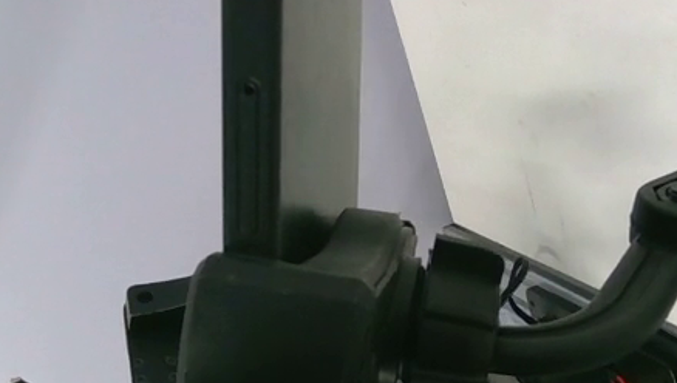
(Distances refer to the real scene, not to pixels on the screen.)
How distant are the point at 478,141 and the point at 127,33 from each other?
0.35 m

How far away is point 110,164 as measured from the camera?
69.5cm

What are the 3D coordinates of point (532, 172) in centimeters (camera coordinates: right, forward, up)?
(14.8, 51.0, 1.6)

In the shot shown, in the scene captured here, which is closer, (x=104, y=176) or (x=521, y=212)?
(x=521, y=212)

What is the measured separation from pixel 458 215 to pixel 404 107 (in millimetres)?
133

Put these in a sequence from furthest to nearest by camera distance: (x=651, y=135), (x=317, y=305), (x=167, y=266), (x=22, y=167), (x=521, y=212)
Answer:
(x=167, y=266)
(x=22, y=167)
(x=521, y=212)
(x=651, y=135)
(x=317, y=305)

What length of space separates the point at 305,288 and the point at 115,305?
70.0cm

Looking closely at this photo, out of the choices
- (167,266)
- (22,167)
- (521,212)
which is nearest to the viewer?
(521,212)

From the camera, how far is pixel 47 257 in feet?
2.30

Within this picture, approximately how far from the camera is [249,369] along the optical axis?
82 mm

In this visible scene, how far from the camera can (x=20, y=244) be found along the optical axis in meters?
0.69

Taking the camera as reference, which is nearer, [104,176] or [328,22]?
[328,22]

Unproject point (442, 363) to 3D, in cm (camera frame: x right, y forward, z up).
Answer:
(1.6, 10.1, -2.7)

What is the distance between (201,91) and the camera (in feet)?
2.29

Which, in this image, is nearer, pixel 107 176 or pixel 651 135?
pixel 651 135

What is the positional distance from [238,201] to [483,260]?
1.76 inches

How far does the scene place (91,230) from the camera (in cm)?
70.7

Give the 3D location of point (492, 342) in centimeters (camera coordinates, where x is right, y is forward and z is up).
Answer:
(2.4, 10.2, -2.4)

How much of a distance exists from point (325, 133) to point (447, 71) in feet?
1.71

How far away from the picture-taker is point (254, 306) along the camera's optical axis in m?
0.08

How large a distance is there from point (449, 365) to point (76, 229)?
0.67 metres

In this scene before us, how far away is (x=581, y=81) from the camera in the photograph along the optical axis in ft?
1.32

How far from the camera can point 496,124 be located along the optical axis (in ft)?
1.78
